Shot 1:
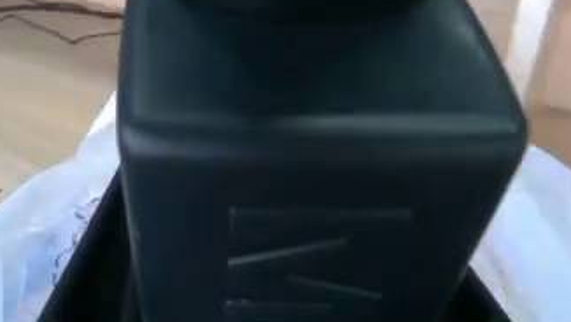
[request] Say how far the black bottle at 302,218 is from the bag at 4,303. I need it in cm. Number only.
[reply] 24.3
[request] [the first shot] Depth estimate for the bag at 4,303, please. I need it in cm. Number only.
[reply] 25.2
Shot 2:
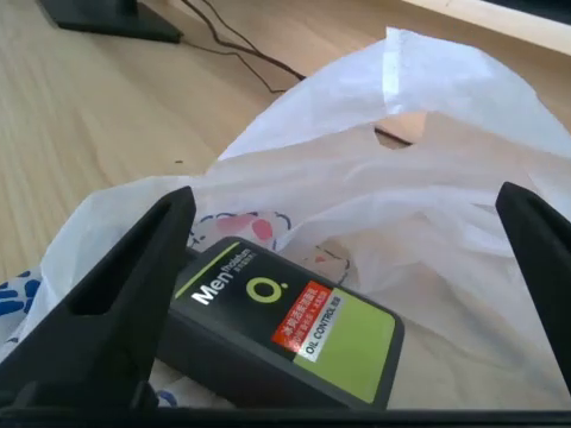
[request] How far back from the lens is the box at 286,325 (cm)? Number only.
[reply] 15.5
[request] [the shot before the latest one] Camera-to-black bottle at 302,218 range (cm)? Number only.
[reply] 5.7
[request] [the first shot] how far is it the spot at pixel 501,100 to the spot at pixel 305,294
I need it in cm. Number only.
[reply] 2.9
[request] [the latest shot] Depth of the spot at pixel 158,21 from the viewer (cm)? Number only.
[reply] 66.2
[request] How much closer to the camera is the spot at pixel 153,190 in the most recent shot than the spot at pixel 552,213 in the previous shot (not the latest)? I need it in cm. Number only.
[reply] 5.6
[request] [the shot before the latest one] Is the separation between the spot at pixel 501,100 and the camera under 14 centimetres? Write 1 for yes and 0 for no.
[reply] 1
